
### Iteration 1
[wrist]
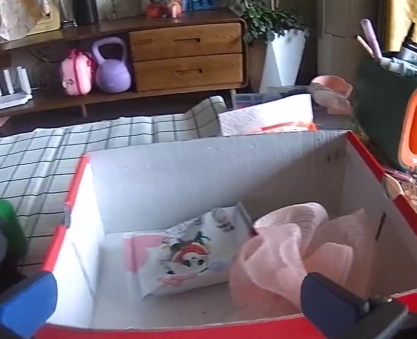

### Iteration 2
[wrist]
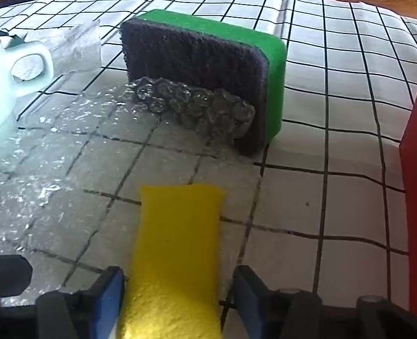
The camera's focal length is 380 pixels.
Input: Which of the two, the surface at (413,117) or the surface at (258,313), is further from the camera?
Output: the surface at (413,117)
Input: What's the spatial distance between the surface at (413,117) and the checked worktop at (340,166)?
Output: 0.06 m
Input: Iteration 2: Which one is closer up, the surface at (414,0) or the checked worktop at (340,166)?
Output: the checked worktop at (340,166)
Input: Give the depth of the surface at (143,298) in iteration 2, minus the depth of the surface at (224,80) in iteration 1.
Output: -1.61 m
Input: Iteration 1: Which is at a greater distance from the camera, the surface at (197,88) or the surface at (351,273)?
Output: the surface at (197,88)
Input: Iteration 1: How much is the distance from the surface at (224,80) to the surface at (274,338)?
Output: 1.63 m
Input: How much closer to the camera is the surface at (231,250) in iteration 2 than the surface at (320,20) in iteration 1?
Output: 1.51 m
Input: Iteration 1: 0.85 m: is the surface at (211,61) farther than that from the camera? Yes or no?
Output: yes
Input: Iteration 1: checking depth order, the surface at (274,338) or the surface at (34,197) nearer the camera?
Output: the surface at (274,338)
